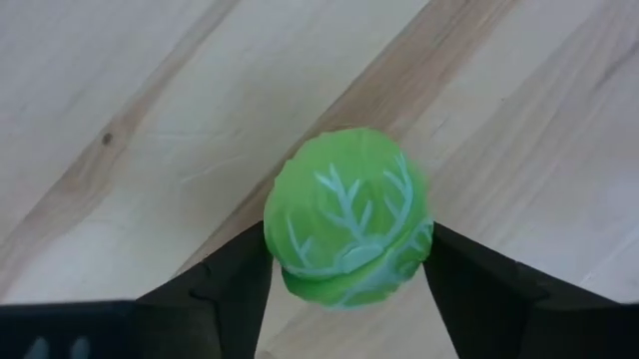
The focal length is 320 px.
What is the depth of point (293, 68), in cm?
10.5
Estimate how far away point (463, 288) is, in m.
0.080
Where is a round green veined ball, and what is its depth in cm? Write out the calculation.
Location: (349, 222)
Opposite edges: (331, 133), (362, 305)
Size in pixels = √((362 - 331)² + (305 - 133)²) = 175 px
Real size ≈ 4.7 cm
Depth = focal length · real size / size in pixels = 320 · 4.7 / 175 = 8.6 cm
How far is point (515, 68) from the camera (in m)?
0.118
